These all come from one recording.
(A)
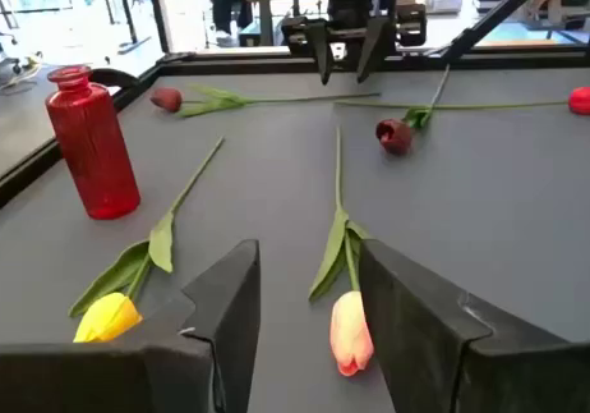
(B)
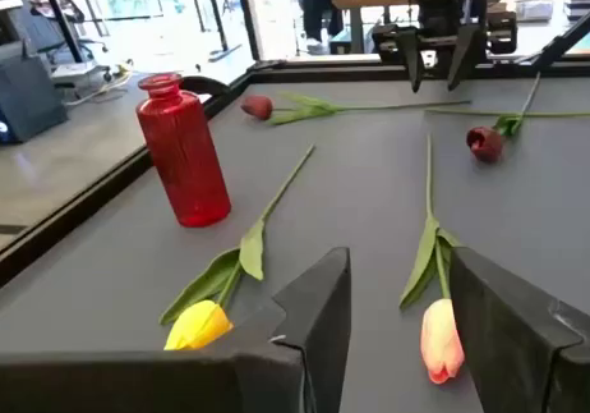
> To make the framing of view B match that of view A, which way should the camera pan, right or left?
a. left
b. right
b
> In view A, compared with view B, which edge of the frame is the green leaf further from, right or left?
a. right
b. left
a
